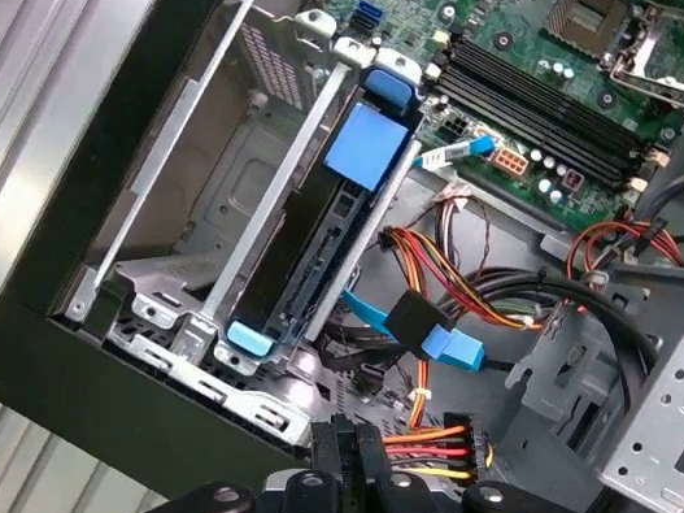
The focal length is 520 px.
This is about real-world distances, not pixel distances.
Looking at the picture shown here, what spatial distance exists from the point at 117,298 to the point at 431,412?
233 millimetres

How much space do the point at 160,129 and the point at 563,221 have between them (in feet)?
0.85

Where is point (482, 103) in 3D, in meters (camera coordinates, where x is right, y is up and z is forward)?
(0.087, 0.095, 0.320)

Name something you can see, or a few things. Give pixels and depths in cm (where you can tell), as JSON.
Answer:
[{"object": "smaller blue clip", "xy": [251, 338], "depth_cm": 18.5}, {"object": "disk", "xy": [318, 242], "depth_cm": 19.3}, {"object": "blue-ended data cable", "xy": [448, 347]}]

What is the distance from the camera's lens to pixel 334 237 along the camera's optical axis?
0.19m

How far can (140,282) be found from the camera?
0.19 m

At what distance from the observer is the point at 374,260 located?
341mm

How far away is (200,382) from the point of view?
17.9cm

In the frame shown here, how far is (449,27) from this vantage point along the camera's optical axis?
12.72 inches

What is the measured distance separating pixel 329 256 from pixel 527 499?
11.0 cm

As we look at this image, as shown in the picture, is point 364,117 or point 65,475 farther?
point 65,475

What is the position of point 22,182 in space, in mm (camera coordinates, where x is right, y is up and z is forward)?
(-221, 51, 342)

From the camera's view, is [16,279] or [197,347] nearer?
[16,279]

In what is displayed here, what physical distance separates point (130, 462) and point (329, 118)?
14.3 cm

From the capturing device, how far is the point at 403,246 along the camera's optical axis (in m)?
0.29

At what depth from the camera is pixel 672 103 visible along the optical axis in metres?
0.31

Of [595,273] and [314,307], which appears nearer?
[314,307]

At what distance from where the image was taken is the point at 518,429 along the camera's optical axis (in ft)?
1.07
